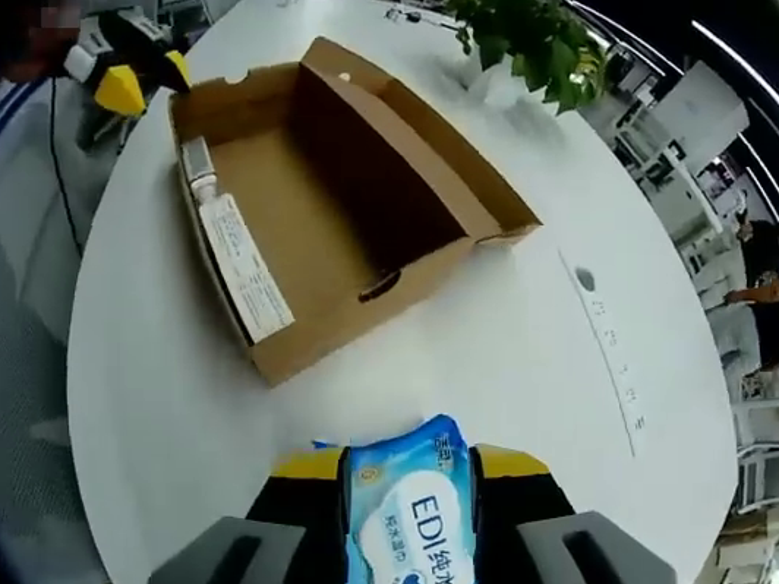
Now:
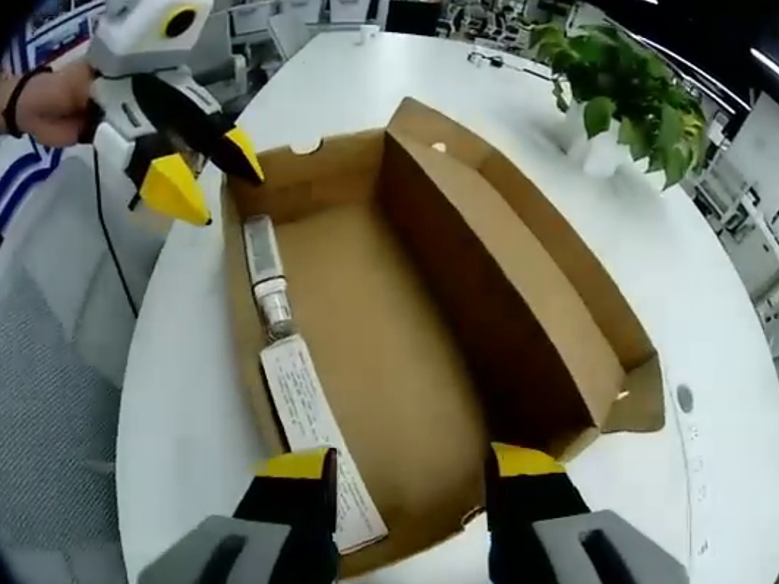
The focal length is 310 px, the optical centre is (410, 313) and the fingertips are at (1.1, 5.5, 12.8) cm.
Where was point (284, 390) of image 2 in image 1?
[217, 228]
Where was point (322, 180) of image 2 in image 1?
[247, 104]
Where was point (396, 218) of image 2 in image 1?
[308, 134]
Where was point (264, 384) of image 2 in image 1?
[201, 227]
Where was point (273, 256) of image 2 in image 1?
[206, 160]
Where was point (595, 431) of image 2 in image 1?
[468, 240]
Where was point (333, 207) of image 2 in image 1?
[255, 128]
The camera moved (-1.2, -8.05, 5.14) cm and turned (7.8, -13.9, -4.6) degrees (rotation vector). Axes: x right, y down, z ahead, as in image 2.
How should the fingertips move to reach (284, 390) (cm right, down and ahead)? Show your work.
Same point in image 1: (217, 228)
Lens distortion: too large to triangulate
Depth ≈ 14.9 cm
Right of the camera ≈ -6.5 cm
Down from the camera ≈ 4.0 cm
From the fingertips = (right, down, depth) - fingertips = (-6.5, 4.0, 14.9) - (1.1, 5.5, 12.8) = (-7.6, -1.5, 2.1) cm
Between the fingers? no
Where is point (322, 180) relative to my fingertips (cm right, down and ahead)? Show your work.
Same point in image 1: (247, 104)
Lens distortion: too large to triangulate
Depth ≈ 26.4 cm
Right of the camera ≈ -8.2 cm
Down from the camera ≈ -12.5 cm
From the fingertips = (right, down, depth) - fingertips = (-8.2, -12.5, 26.4) - (1.1, 5.5, 12.8) = (-9.3, -18.0, 13.6) cm
Between the fingers? no
